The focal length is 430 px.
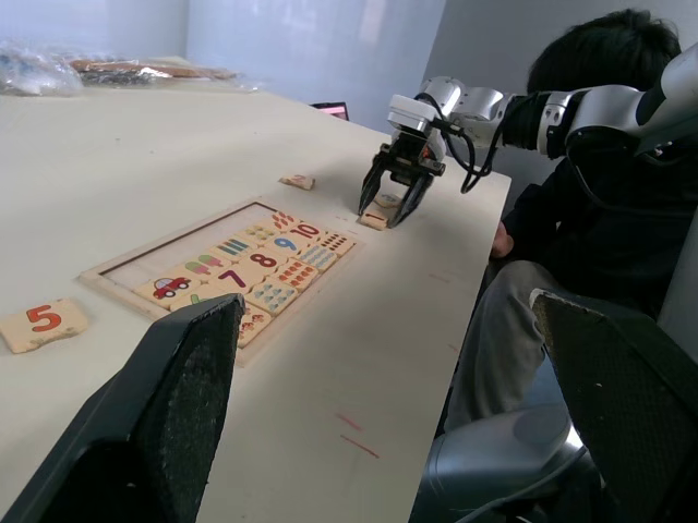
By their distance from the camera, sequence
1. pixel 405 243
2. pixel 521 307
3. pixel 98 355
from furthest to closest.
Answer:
pixel 521 307, pixel 405 243, pixel 98 355

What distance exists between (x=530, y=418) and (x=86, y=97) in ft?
2.244

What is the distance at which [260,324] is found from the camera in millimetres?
269

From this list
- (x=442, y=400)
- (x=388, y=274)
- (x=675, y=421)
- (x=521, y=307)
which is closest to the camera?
(x=675, y=421)

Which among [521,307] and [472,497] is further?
[521,307]

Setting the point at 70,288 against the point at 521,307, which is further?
the point at 521,307

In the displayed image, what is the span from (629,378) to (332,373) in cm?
19.9

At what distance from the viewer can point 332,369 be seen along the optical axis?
0.256m

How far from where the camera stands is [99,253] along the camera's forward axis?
29.3cm

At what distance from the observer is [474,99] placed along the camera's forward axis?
461 mm

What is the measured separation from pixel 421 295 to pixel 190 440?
301 mm

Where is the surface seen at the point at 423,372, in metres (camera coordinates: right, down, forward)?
(0.048, 0.071, 0.277)

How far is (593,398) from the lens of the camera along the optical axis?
0.077m

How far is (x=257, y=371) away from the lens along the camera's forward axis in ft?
0.787

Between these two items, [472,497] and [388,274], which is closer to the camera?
[388,274]

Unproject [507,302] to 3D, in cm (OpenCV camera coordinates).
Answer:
(33.0, 8.4, 89.1)

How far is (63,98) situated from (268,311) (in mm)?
482

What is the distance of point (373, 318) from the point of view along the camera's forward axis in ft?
1.023

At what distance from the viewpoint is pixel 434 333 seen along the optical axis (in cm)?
31.5

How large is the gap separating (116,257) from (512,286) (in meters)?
0.779

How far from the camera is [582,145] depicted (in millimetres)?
405

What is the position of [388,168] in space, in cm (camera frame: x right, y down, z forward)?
(4.5, -10.4, 47.9)

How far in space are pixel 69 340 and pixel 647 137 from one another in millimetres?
462
